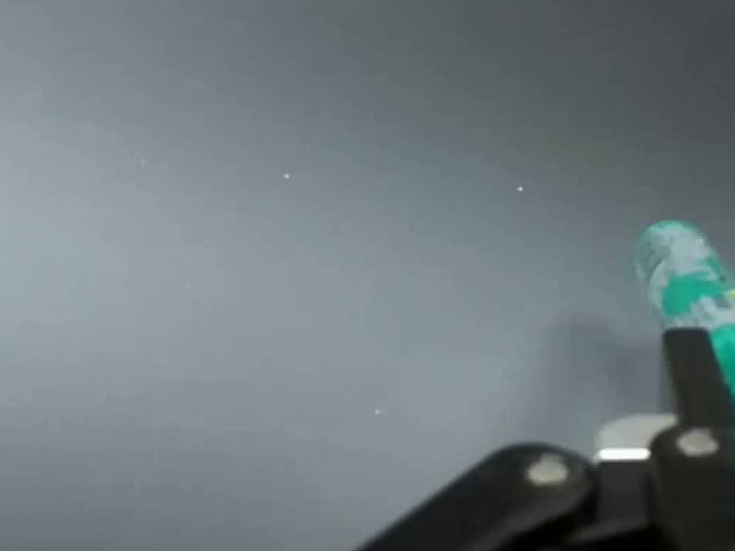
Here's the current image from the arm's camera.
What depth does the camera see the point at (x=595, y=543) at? 0.116 meters
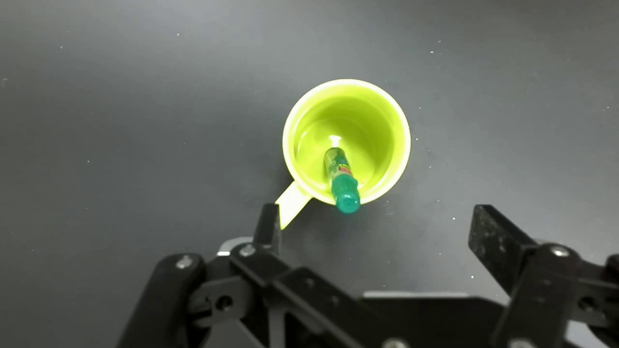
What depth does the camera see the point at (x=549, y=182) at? 0.337 meters
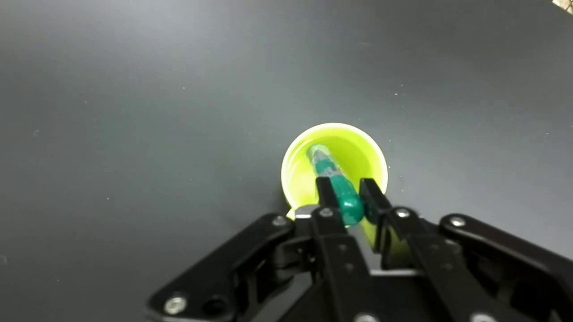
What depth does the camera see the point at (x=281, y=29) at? 0.387 meters
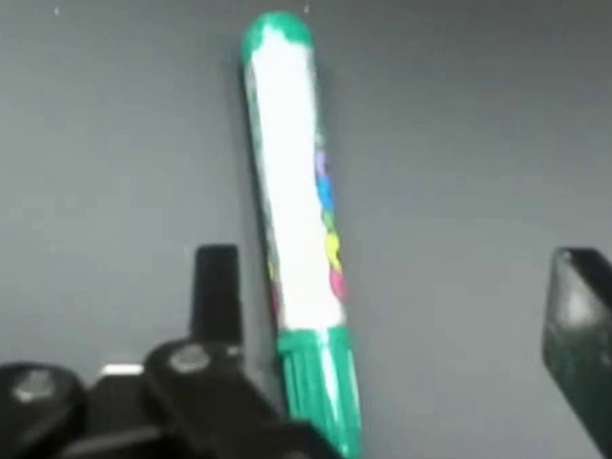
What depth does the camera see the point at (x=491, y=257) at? 0.267 meters
